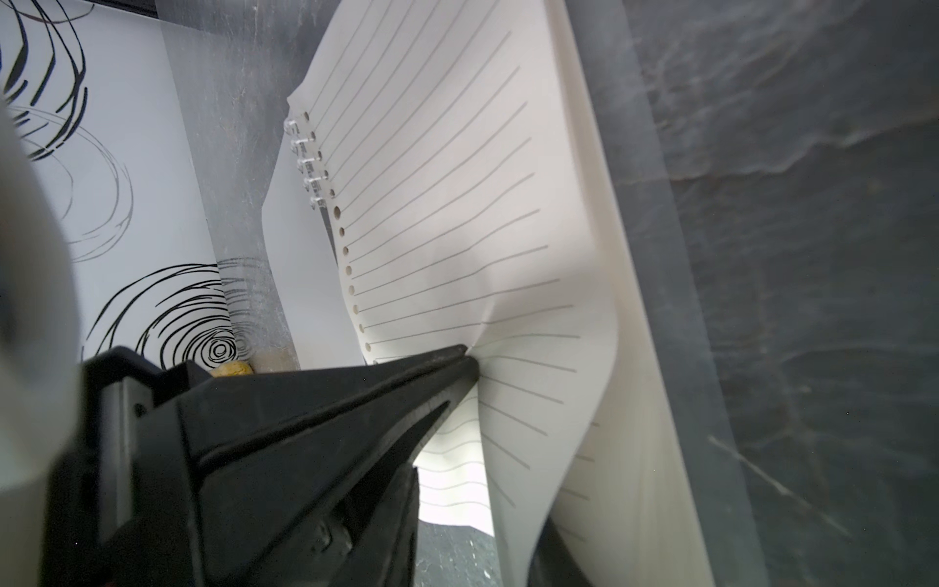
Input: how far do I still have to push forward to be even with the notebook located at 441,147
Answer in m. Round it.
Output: Roughly 0.06 m.
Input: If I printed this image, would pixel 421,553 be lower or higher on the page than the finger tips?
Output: Lower.
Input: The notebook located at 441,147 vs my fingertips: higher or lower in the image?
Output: Higher.
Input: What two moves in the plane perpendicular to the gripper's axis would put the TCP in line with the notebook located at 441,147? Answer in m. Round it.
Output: Left 0.01 m and up 0.08 m.
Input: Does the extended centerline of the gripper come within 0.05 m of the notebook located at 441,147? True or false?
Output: false
